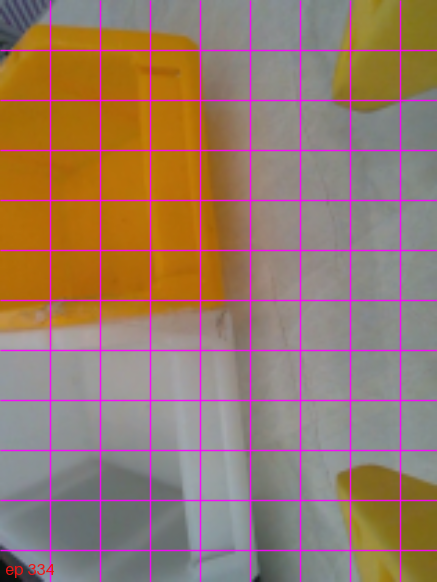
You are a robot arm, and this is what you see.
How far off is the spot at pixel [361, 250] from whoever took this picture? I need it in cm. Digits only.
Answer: 14.5
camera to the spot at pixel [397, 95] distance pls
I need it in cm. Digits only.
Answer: 8.7
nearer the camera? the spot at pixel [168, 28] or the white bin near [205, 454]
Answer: white bin near [205, 454]
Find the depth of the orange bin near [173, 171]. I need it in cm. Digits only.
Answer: 15.2
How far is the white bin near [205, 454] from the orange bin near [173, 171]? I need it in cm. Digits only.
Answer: 12.2
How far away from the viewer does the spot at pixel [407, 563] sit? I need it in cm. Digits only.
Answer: 6.2
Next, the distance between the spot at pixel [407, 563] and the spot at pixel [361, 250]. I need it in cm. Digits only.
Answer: 10.9
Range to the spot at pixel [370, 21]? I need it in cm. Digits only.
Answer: 6.9
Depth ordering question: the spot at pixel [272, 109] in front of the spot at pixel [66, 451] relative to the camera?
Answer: yep
